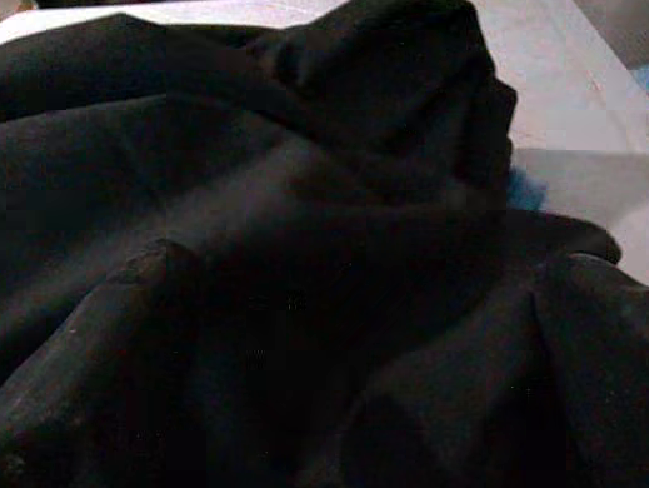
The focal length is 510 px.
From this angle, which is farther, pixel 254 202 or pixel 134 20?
pixel 134 20

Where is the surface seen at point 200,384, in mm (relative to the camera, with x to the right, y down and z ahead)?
(-24, 28, 99)

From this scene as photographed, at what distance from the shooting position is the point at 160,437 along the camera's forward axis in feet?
0.245

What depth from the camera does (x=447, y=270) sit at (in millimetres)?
119

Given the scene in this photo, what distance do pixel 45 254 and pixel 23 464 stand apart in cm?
6.5

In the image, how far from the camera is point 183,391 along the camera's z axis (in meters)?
0.088

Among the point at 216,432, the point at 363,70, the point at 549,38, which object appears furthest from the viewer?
the point at 549,38

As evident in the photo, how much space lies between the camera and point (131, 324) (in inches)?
2.80

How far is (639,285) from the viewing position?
3.13 inches

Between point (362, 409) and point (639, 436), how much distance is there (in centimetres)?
5.7

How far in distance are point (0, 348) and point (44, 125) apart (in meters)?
0.053

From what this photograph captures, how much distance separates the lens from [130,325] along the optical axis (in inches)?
2.78

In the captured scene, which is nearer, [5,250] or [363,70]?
[5,250]

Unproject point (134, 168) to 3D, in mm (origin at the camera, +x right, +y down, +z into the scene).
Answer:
(-44, -18, 118)

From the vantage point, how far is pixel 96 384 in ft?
0.203

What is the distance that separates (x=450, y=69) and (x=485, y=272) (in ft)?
0.325

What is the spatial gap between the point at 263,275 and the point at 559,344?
0.189 ft

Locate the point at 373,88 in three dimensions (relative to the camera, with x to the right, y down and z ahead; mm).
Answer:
(17, -55, 179)

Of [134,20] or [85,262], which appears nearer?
[85,262]

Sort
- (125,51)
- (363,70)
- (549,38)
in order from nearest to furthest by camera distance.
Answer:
(125,51) → (363,70) → (549,38)

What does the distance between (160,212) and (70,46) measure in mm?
59

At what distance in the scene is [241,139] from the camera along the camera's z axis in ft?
0.415

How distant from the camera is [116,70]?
13.2cm
